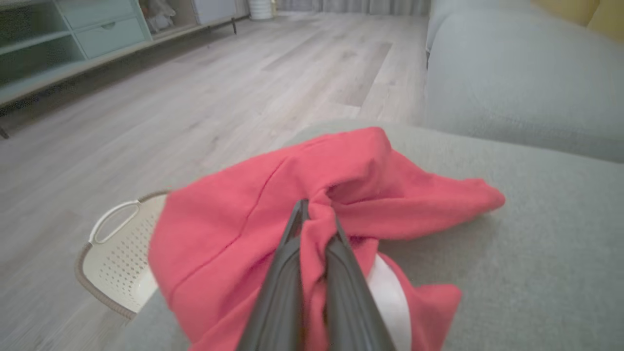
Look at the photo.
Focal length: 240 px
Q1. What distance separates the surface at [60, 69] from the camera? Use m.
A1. 1.201m from the camera.

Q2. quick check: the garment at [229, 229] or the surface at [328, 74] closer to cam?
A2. That's the garment at [229, 229].

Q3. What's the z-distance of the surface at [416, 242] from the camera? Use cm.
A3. It's about 16.9cm away.

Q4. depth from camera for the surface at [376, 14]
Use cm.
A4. 297.9cm or so.

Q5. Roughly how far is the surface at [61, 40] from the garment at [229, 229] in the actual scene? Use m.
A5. The distance is about 1.904m.

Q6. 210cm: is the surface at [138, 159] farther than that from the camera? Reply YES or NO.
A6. NO

